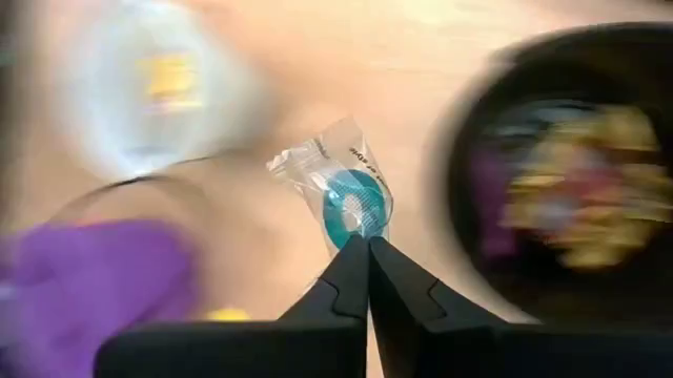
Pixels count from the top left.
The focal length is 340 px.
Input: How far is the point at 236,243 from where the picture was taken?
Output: Around 39.3 cm.
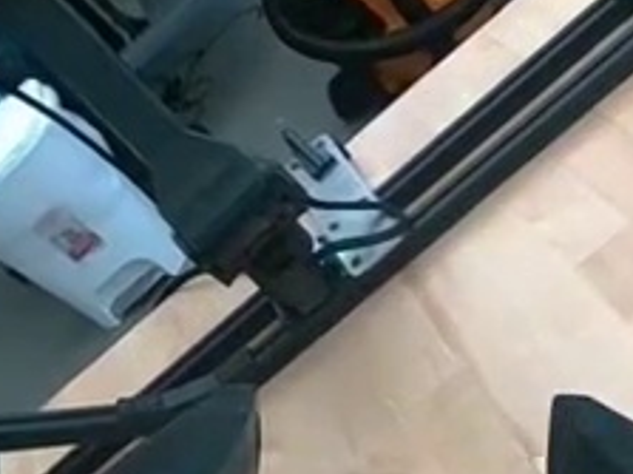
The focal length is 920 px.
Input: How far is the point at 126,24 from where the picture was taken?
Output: Around 308.7 cm.
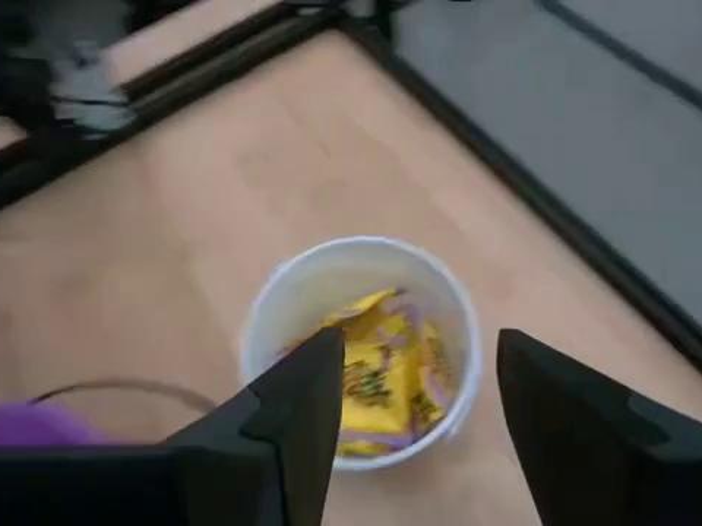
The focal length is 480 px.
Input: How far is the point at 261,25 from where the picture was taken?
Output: Around 61.7 cm.
